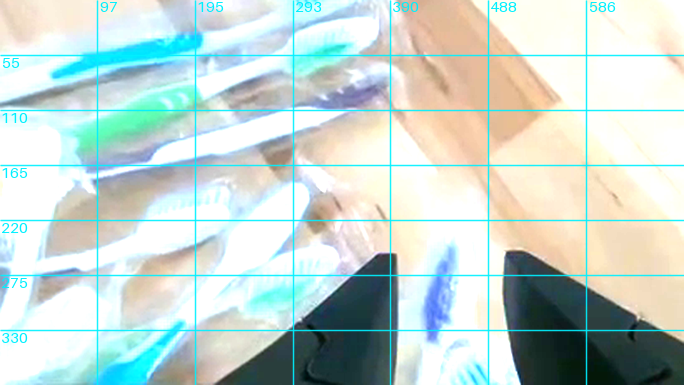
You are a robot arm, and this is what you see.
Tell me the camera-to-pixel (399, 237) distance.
about 164 millimetres
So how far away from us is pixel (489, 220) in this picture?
about 157 millimetres
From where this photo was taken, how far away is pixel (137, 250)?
about 182 millimetres
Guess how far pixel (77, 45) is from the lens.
about 218 millimetres
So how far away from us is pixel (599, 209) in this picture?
about 147 millimetres
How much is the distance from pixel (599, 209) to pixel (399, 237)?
about 59 millimetres
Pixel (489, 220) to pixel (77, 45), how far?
about 170 millimetres
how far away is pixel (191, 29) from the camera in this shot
about 202 millimetres
